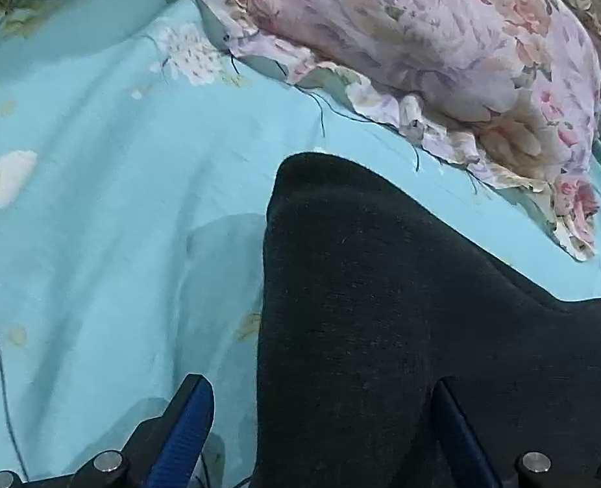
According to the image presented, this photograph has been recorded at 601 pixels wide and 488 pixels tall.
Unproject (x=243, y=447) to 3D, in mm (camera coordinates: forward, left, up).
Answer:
(135, 22, -76)

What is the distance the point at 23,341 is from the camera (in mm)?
112

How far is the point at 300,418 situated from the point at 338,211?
0.064m

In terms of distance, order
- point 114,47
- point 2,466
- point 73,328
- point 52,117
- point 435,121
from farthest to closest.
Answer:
point 435,121 > point 114,47 > point 52,117 > point 73,328 > point 2,466

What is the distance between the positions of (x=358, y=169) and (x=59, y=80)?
16.8cm

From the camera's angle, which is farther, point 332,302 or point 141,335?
point 141,335

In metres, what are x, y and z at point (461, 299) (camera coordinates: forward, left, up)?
(0.129, -0.055, -0.019)

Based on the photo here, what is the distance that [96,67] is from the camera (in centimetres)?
19.0

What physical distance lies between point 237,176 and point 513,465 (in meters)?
0.174

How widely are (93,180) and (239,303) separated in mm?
85

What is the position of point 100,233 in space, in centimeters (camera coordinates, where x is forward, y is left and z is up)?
(15.0, 8.2, 0.5)

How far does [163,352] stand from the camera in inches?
5.55

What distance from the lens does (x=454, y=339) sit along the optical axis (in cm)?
12.3

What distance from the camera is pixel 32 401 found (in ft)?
0.345

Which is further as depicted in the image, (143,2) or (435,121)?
(435,121)

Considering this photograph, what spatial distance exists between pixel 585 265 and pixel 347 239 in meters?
0.360

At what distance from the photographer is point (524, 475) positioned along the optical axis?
2.36 inches

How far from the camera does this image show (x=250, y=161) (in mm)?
209

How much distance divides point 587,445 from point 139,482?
0.163 metres

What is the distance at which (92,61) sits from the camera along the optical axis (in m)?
0.192

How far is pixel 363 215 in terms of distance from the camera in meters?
0.127

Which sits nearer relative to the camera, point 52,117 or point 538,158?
point 52,117

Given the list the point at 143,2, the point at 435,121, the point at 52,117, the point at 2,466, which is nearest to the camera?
the point at 2,466
